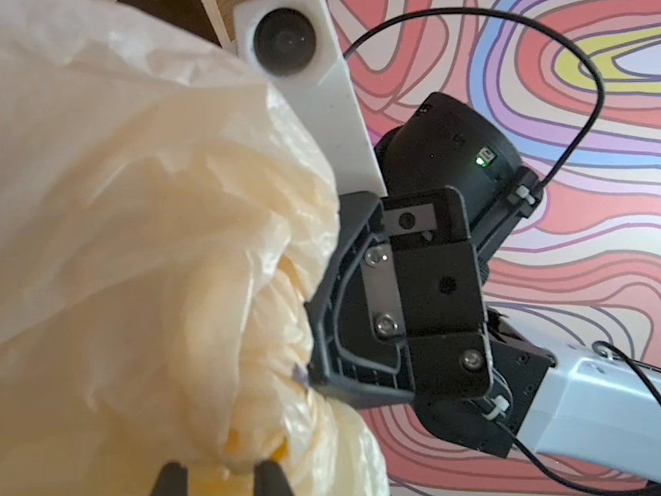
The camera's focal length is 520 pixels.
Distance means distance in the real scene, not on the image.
The Euclidean distance from point (285, 480) to point (522, 411) measures 24 cm.
Between point (522, 411) and point (450, 360), the one that lies farther from the camera is point (522, 411).
Looking through the camera, point (385, 258) is about 19 cm away.
